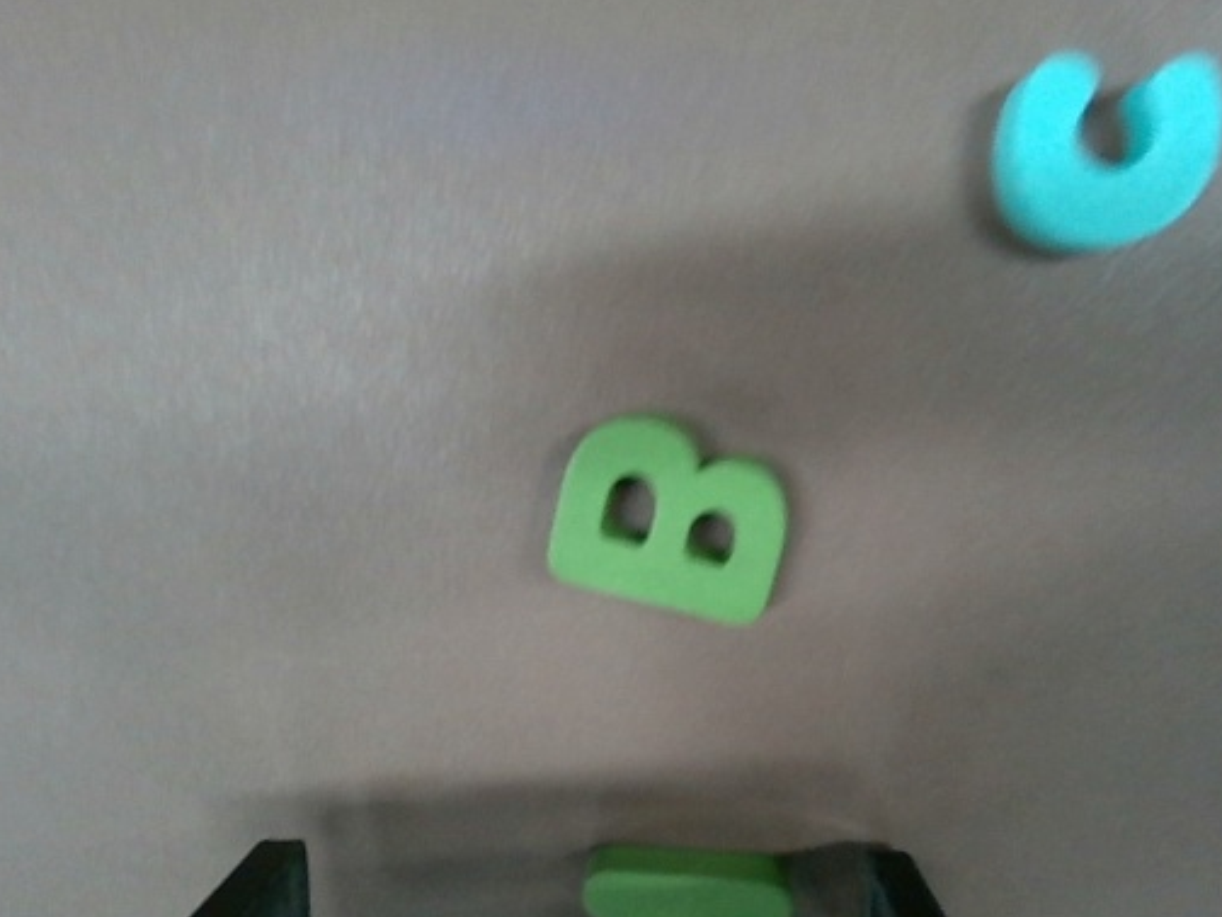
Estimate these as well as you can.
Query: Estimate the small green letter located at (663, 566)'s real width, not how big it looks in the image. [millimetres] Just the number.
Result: 31
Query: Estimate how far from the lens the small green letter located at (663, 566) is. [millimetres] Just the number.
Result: 129
